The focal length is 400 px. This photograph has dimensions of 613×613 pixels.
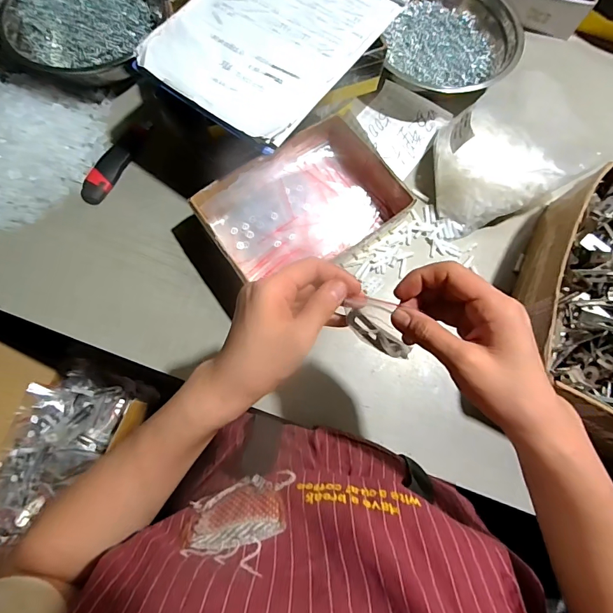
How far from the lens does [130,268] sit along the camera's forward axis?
55.8 cm

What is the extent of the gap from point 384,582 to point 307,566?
51mm

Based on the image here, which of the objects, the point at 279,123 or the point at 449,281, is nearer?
the point at 449,281

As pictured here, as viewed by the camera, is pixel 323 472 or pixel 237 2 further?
pixel 237 2

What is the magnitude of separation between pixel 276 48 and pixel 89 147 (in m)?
0.33

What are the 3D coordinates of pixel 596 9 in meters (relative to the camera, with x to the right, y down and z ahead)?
(0.482, -0.499, 0.632)

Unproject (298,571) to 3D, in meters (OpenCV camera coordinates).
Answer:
(-0.006, 0.162, 0.269)

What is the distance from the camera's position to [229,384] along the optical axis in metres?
0.30

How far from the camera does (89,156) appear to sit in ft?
1.87

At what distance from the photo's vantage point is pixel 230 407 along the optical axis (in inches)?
11.86

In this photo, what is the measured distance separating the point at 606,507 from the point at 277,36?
0.55 m

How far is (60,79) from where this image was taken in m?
0.58

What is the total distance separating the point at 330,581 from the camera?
26.0 centimetres

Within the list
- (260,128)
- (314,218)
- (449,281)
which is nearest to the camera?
(449,281)

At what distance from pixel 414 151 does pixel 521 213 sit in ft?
0.61

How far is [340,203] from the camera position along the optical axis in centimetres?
55.3

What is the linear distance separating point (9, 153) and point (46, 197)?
0.277ft

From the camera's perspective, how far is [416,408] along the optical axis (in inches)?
20.77

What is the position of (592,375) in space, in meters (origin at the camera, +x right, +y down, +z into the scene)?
(0.324, 0.074, 0.479)

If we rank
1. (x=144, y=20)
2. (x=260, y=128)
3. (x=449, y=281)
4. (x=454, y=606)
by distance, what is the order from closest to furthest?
(x=454, y=606), (x=449, y=281), (x=260, y=128), (x=144, y=20)

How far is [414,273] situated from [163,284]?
1.226 feet

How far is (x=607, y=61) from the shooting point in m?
0.67

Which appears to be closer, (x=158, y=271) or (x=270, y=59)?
(x=270, y=59)
